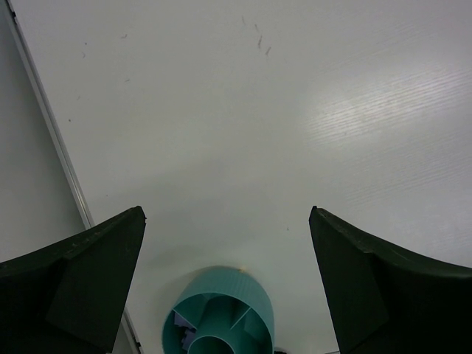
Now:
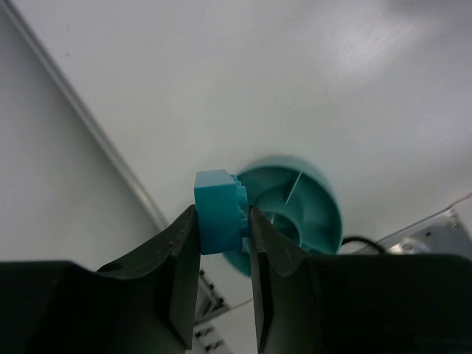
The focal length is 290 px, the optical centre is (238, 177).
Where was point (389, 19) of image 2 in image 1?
[348, 192]
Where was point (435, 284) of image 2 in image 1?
on the gripper
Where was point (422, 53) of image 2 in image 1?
[366, 225]
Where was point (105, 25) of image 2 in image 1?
[115, 110]
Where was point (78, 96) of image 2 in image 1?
[68, 158]
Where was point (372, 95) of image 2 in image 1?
hidden
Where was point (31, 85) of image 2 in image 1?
[24, 131]
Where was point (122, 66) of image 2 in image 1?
[119, 148]
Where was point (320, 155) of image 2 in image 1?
[270, 277]
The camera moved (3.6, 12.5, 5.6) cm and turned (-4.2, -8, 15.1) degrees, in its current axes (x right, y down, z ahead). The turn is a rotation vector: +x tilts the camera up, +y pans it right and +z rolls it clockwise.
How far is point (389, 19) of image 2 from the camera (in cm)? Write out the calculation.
Match in image 1: (348, 192)
Lens distortion: small
Corrected for the turn = (348, 192) rotated by (4.2, 8, -15.1) degrees = (394, 134)
Disparity in y = 134 - 19 = 115 px
Pixels from centre = 134 - 177 = -43 px
Depth = (focal length * move down - pixels from centre * move ahead) / disparity = (290 * 12.5 - (-43) * 5.6) / 115 = (3625 - (-240.8)) / 115 = 3865.8 / 115 = 33.6 cm
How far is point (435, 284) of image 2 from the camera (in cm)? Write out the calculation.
Match in image 1: it moves with the camera, so can't triangulate
Estimated depth: about 3.2 cm
